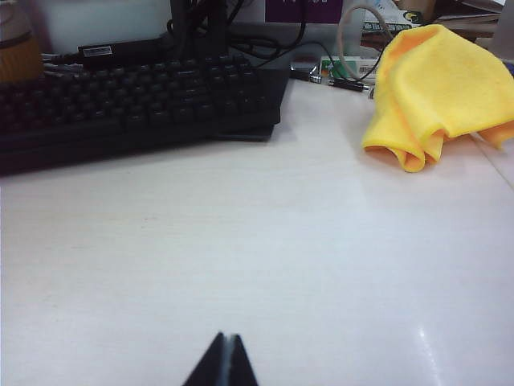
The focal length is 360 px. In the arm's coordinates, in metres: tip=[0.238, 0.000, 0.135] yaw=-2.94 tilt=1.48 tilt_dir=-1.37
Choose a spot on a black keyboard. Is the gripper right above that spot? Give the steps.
Black keyboard: pixel (120, 104)
Where the gripper would land: below the picture
Offset right in the picture ≈ -0.149 m
Offset up in the picture ≈ 0.320 m
Picture right, in the arm's axes = (cos(yaw), sin(yaw)) = (cos(-2.94), sin(-2.94)) = (-0.980, -0.200)
Picture up, in the arm's axes = (-sin(yaw), cos(yaw)) = (0.200, -0.980)
Move = offset right * picture right + offset up * picture up = -0.149 * (-0.980, -0.200) + 0.320 * (0.200, -0.980) = (0.210, -0.284) m
Goal = tip + move = (0.238, 0.000) + (0.210, -0.284) = (0.448, -0.284) m
Length of the move = sqrt(0.210^2 + (-0.284)^2) = 0.353 m
Lined up (within 0.02 m)? 0.353 >= 0.02, so no
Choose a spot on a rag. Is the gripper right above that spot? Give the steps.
Rag: pixel (437, 93)
Where the gripper would land: below the picture
Offset right in the picture ≈ 0.182 m
Offset up in the picture ≈ 0.311 m
Picture right, in the arm's axes = (cos(yaw), sin(yaw)) = (cos(-2.94), sin(-2.94)) = (-0.980, -0.200)
Picture up, in the arm's axes = (-sin(yaw), cos(yaw)) = (0.200, -0.980)
Move = offset right * picture right + offset up * picture up = 0.182 * (-0.980, -0.200) + 0.311 * (0.200, -0.980) = (-0.116, -0.341) m
Goal = tip + move = (0.238, 0.000) + (-0.116, -0.341) = (0.122, -0.341) m
Length of the move = sqrt((-0.116)^2 + (-0.341)^2) = 0.360 m
Lined up (within 0.02 m)? 0.360 >= 0.02, so no
